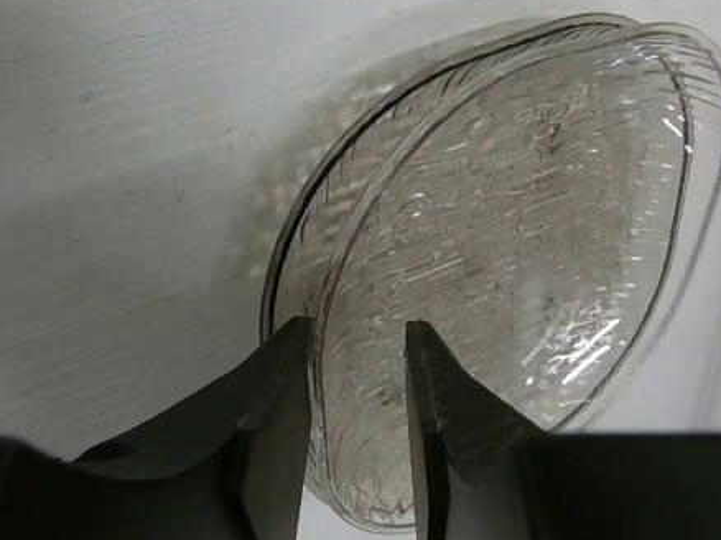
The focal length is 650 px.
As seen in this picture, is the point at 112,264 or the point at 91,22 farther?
the point at 112,264

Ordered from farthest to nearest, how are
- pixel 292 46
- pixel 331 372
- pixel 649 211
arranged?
pixel 649 211, pixel 331 372, pixel 292 46

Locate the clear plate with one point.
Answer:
(511, 239)

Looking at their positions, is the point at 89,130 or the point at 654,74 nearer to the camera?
the point at 89,130

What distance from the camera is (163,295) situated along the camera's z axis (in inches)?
5.71

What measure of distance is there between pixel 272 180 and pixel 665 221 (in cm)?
14.2

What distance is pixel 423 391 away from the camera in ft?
0.325

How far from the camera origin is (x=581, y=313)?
208 mm

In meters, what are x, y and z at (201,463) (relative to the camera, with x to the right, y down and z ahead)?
(-0.016, 0.020, 0.067)

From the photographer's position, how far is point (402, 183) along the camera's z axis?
0.156m

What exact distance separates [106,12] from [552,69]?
0.106 m

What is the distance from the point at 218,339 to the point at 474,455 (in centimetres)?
9.8

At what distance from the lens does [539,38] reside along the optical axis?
0.532 feet

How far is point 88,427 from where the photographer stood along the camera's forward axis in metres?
0.150

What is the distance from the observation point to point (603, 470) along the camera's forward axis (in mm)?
33

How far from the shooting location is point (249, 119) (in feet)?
0.449

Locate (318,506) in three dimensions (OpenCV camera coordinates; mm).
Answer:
(-13, 76, 208)

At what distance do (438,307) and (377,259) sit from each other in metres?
0.026
